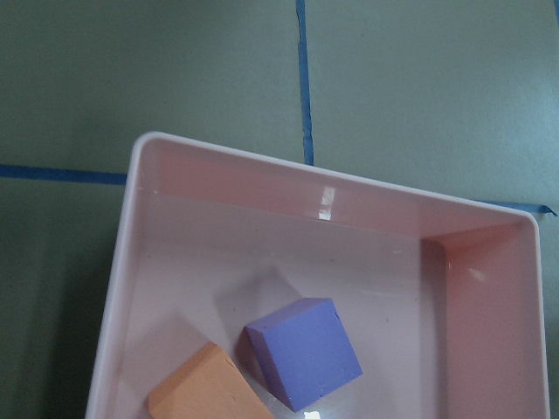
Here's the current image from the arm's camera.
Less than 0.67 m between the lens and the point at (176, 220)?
yep
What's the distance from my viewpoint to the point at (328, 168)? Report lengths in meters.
0.42 m
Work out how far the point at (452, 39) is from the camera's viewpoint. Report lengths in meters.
0.52 m
